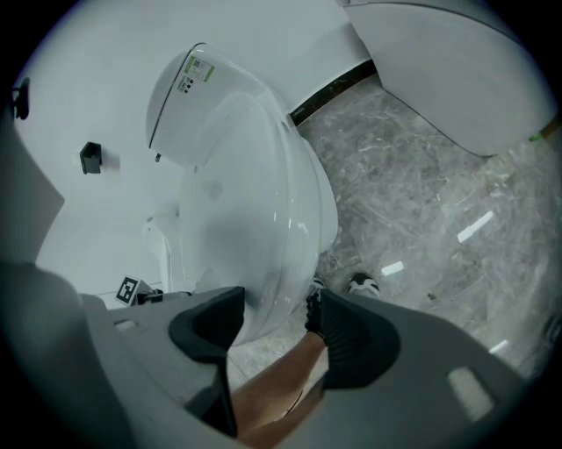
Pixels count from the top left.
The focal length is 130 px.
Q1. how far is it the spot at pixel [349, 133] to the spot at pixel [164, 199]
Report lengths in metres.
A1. Roughly 1.377m.

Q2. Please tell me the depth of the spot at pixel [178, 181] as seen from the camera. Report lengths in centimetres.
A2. Roughly 81.4cm.

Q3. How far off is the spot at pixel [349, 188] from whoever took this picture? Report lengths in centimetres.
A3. Roughly 48.1cm.

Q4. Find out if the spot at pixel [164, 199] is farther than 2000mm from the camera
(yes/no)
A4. No.

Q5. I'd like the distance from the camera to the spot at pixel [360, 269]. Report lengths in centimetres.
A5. Roughly 40.9cm.

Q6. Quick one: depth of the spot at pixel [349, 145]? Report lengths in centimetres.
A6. Roughly 49.8cm.

